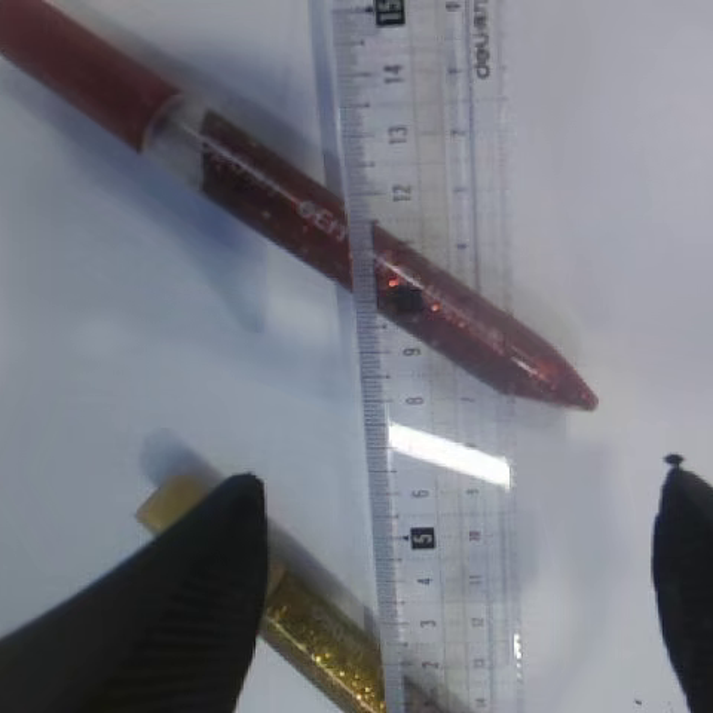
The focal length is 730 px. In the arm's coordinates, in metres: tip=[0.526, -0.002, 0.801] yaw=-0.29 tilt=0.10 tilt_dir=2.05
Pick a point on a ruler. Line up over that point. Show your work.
Ruler: pixel (418, 63)
Where the gripper would land: (468, 446)
Gap right in the picture ~ -0.011 m
Gap up in the picture ~ 0.074 m
Picture right, in the arm's axes = (cos(yaw), sin(yaw)) = (cos(-0.29), sin(-0.29)) = (0.958, -0.286)
Picture up, in the arm's axes = (-sin(yaw), cos(yaw)) = (0.286, 0.958)
Move = gap right * picture right + gap up * picture up = -0.011 * (0.958, -0.286) + 0.074 * (0.286, 0.958) = (0.011, 0.074) m
Target = tip + move = (0.526, -0.002) + (0.011, 0.074) = (0.537, 0.072) m
Length of the move = sqrt(0.011**2 + 0.074**2) = 0.075 m
Already lined up (within 0.02 m)? 0.075 >= 0.02, so no
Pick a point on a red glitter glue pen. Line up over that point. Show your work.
Red glitter glue pen: pixel (107, 85)
Where the gripper would land: (468, 446)
Gap right in the picture ~ -0.061 m
Gap up in the picture ~ 0.068 m
Picture right, in the arm's axes = (cos(yaw), sin(yaw)) = (cos(-0.29), sin(-0.29)) = (0.958, -0.286)
Picture up, in the arm's axes = (-sin(yaw), cos(yaw)) = (0.286, 0.958)
Move = gap right * picture right + gap up * picture up = -0.061 * (0.958, -0.286) + 0.068 * (0.286, 0.958) = (-0.039, 0.083) m
Target = tip + move = (0.526, -0.002) + (-0.039, 0.083) = (0.487, 0.081) m
Length of the move = sqrt((-0.039)**2 + 0.083**2) = 0.092 m
Already lined up (within 0.02 m)? 0.092 >= 0.02, so no
